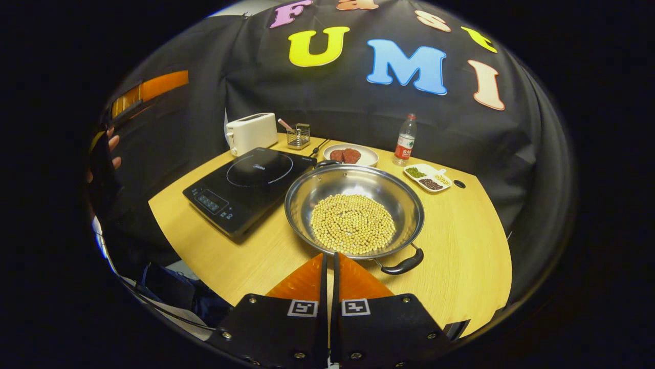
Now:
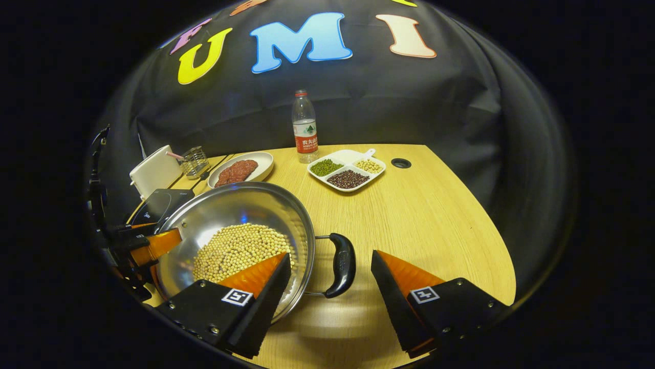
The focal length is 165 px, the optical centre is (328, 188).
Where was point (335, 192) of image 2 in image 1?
[422, 190]
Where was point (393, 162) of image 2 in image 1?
[454, 181]
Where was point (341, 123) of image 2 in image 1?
[426, 143]
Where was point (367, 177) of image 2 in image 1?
[441, 186]
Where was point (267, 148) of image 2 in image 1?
[363, 144]
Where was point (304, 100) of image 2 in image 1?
[412, 122]
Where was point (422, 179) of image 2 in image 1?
[471, 198]
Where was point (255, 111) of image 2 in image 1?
[364, 114]
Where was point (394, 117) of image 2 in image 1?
[462, 149]
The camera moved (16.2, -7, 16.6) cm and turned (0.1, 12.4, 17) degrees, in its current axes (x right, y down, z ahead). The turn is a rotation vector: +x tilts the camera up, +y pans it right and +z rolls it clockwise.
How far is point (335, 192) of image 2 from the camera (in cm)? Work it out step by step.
In image 1: (422, 190)
Lens distortion: too large to triangulate
Estimated depth ≈ 33.4 cm
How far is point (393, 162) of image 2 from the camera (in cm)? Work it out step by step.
In image 1: (454, 181)
Lens distortion: too large to triangulate
Estimated depth ≈ 40.9 cm
